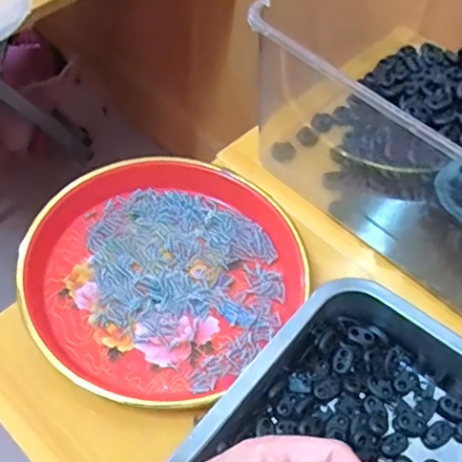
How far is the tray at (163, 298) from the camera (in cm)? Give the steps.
Edges: (15, 281), (310, 281)
Actual size ≈ 23.2 cm
Apparent size = 310 − 15 = 295 px
Focal length ≈ 560 px
Depth = focal length × actual size / apparent size = 560 × 23.2 / 295 = 44.0 cm
